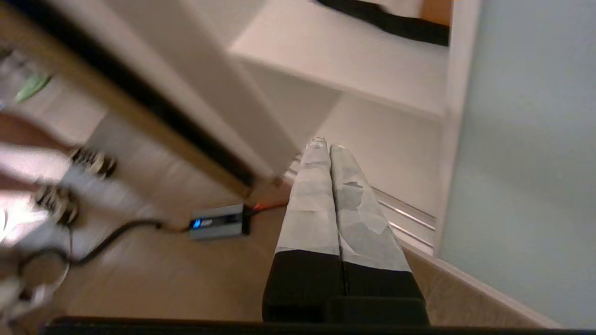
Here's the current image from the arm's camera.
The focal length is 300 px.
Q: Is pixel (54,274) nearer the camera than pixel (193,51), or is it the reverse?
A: Pixel (193,51)
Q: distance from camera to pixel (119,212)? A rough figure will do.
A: 51 inches
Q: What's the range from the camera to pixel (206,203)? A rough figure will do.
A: 45 inches
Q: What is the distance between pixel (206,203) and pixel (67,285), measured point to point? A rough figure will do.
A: 28 inches
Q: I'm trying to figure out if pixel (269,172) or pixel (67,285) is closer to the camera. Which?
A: Pixel (269,172)
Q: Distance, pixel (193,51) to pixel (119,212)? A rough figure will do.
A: 40 inches
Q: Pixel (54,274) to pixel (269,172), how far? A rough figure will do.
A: 43 inches
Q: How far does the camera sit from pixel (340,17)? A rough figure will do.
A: 20 inches
